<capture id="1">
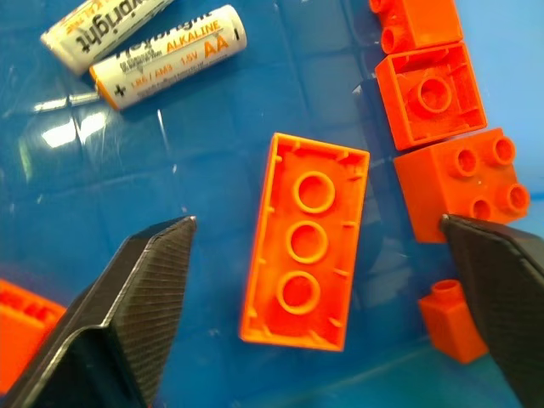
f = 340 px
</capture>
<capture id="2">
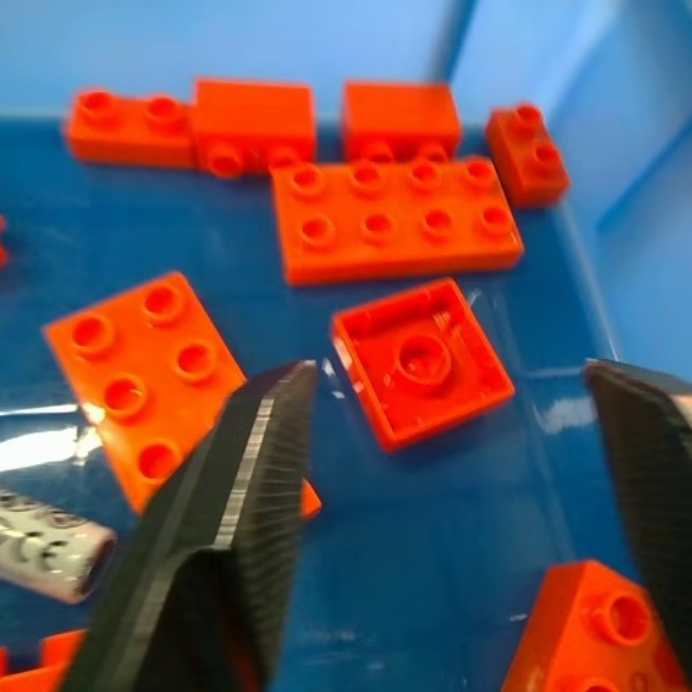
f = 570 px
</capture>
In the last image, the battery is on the left.
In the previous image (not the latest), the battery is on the left.
